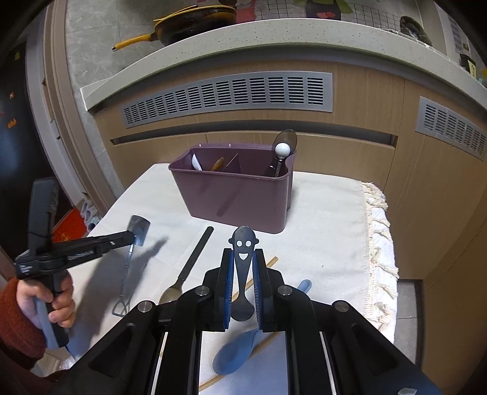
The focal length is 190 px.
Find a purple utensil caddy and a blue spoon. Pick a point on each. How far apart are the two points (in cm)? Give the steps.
Purple utensil caddy: pixel (247, 198), depth ≈ 25.6 cm
Blue spoon: pixel (232, 355), depth ≈ 14.4 cm
Offset in the image plane ≈ 16.3 cm
Depth offset = 25.6 - 14.4 = 11.2 cm
Distance = √(offset in the image plane² + depth offset²) = √(16.3² + 11.2²) = 19.8 cm
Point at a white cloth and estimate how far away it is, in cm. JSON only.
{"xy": [322, 246], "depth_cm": 25.4}
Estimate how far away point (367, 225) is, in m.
0.259
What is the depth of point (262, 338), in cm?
17.1
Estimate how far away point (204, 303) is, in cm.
7.3
